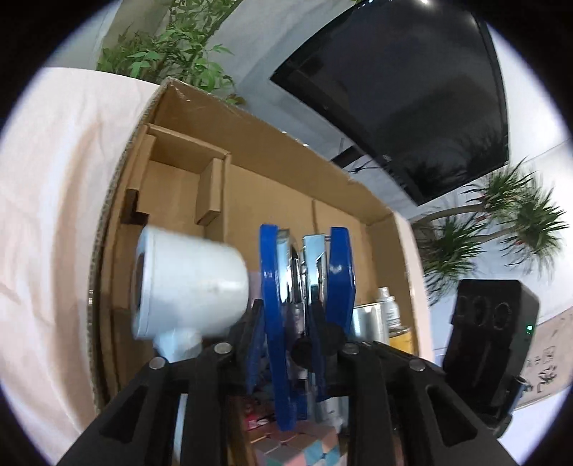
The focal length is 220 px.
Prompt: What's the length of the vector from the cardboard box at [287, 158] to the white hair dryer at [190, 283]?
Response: 22.6cm.

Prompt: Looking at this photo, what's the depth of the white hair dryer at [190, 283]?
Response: 9.3cm.

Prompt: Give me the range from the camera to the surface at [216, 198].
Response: 16.2cm.

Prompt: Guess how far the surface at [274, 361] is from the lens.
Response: 10.7cm.

